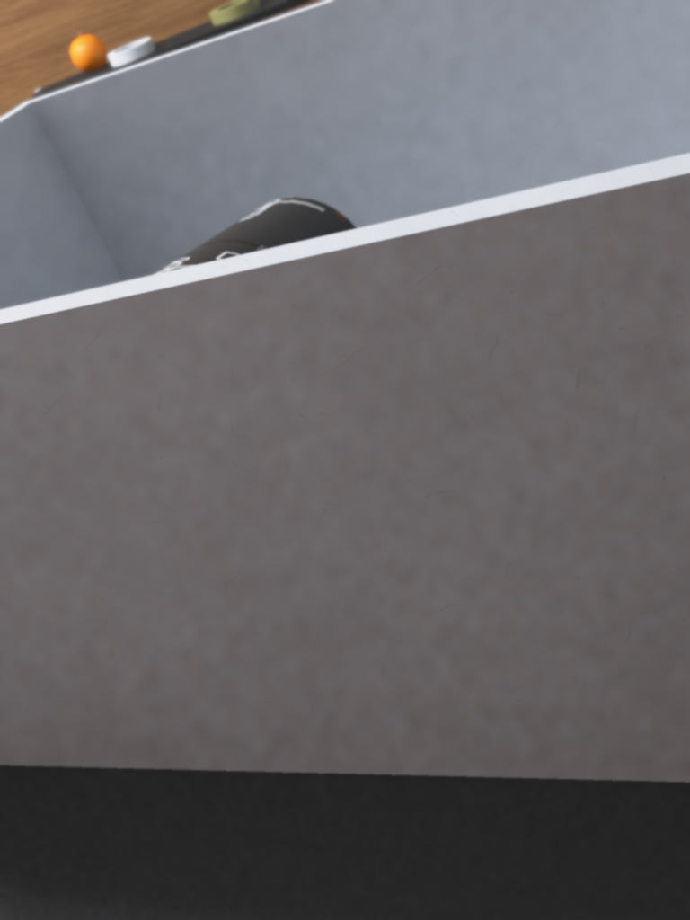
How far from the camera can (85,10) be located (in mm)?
2407

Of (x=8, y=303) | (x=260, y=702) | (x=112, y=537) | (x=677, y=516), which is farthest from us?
(x=8, y=303)

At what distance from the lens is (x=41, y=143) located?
467 mm

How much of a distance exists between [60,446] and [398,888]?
15.0 cm

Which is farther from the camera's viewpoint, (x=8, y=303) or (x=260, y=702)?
(x=8, y=303)

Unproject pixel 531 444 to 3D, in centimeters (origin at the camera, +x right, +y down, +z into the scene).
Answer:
(3.7, -0.3, 17.1)

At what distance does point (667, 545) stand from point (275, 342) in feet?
0.30

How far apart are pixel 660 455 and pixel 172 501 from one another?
0.11 metres

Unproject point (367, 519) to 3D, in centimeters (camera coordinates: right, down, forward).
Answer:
(0.5, 1.4, 19.4)

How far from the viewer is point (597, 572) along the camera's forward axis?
18.9cm

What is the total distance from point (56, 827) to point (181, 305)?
208 millimetres

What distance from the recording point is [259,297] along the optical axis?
0.16 metres

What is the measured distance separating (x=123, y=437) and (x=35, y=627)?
0.299 ft

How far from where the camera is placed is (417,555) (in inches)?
7.81

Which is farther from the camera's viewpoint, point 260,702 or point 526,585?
point 260,702

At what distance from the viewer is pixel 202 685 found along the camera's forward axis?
254mm

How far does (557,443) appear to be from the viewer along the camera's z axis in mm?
169

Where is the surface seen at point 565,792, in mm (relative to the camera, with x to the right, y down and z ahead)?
(62, 94, 241)

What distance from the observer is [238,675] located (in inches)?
9.69

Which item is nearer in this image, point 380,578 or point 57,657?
point 380,578

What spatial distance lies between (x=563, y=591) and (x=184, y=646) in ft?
0.36

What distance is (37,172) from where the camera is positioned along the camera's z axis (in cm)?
46.1

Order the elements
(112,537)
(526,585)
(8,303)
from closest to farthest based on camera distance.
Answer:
(526,585), (112,537), (8,303)
